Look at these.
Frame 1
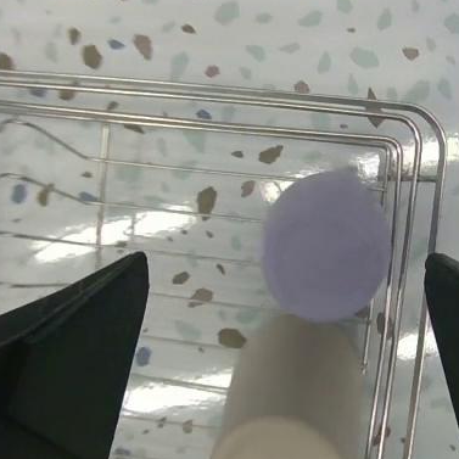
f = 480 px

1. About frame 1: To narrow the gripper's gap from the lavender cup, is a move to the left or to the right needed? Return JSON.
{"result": "right"}
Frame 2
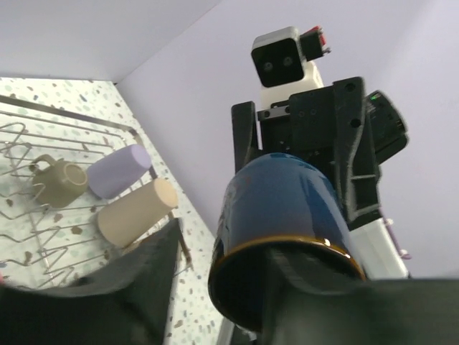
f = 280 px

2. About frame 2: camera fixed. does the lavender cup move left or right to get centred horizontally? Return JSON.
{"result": "right"}
